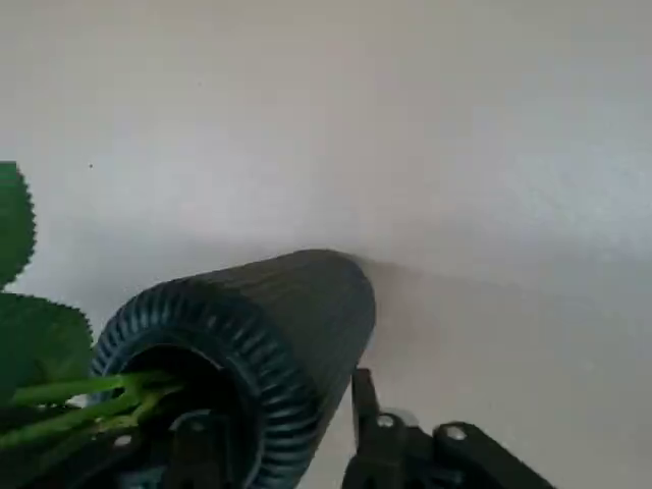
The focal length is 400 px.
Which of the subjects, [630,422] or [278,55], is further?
[278,55]

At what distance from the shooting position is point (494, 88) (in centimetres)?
28.4

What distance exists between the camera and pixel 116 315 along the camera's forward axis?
0.491ft

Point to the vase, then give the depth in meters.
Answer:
(255, 346), 0.125 meters

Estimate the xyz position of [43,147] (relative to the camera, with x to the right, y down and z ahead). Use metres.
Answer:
(-0.285, -0.099, 0.392)

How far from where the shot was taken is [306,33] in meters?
0.319

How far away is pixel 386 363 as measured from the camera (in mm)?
311

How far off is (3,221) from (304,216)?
21.5 cm

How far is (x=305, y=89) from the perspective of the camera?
1.051 feet

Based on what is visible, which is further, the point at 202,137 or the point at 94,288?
the point at 94,288

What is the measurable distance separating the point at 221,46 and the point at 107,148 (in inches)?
5.76

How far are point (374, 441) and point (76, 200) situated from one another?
396 mm

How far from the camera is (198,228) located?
0.350 m

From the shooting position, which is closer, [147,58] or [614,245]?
[614,245]

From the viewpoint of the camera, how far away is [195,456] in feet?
0.307

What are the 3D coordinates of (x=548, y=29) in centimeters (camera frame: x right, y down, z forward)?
(15.5, -15.2, 27.3)

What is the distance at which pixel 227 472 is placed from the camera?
0.377 feet

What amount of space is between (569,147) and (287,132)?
0.210 metres
